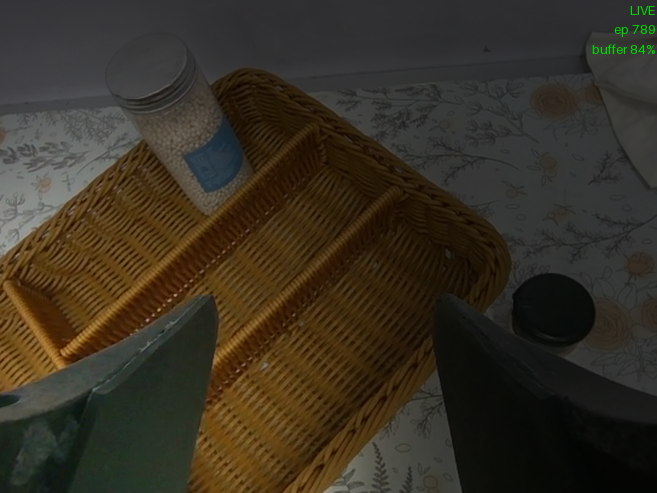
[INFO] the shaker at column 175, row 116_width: 5.5 cm
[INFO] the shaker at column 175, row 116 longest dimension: 12.9 cm
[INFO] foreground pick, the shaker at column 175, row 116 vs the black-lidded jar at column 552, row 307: the black-lidded jar
